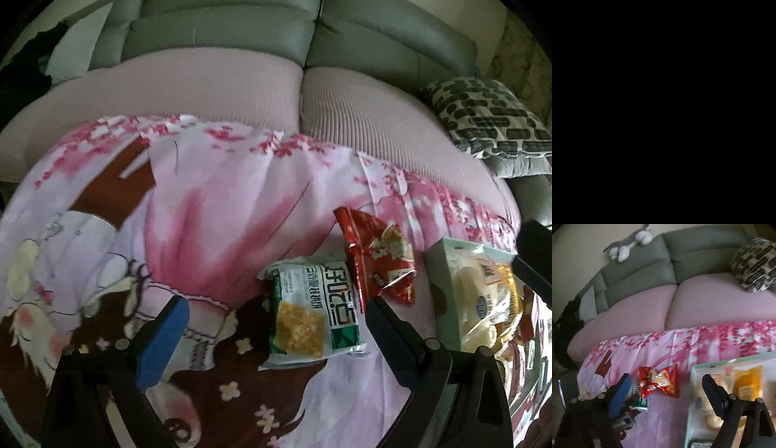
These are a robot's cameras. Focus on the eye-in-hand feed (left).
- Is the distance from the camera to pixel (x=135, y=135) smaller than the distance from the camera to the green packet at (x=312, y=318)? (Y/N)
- N
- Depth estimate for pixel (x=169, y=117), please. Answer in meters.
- About 0.242 meters from the camera.
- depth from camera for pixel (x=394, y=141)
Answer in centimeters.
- 31.0 centimeters.
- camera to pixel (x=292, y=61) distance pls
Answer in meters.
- About 0.616 meters.
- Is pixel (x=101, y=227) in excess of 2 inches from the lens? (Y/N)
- Y
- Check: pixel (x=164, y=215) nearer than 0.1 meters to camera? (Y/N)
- N
